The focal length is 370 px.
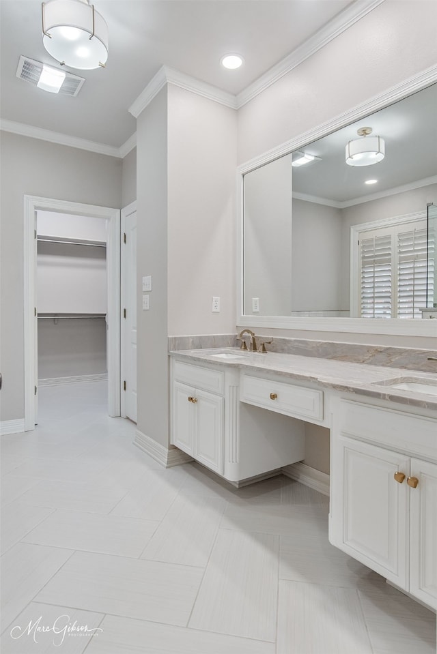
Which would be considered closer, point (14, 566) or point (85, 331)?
point (14, 566)

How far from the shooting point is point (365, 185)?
207cm

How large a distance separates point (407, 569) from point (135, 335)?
114 inches

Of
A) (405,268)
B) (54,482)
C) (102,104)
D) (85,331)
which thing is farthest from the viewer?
(85,331)

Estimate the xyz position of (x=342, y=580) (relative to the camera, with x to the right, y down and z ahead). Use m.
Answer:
(0.51, 1.04, 1.51)

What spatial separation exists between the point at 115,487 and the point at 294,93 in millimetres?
2776

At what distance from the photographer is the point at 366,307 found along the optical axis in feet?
6.74

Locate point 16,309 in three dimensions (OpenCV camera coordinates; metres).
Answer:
(-1.84, -0.16, 3.37)

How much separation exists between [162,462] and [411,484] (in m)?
1.87

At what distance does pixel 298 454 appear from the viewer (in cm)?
236

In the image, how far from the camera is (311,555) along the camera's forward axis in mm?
1673

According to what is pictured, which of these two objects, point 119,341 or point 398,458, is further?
point 119,341

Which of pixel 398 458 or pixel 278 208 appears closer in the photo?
pixel 398 458

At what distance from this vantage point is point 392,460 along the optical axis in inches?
49.1

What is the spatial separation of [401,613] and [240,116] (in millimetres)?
3155

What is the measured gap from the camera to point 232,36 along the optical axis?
2.23 meters

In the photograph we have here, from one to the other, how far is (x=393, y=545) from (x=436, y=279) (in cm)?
118

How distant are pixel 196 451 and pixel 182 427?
0.68 feet

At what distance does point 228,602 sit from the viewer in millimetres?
1395

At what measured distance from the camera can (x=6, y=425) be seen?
333 centimetres

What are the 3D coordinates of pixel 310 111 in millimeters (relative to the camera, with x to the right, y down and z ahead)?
(571, -1342, 2291)

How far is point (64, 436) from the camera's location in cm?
327

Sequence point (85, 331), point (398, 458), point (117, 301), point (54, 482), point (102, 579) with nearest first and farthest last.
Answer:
point (398, 458)
point (102, 579)
point (54, 482)
point (117, 301)
point (85, 331)
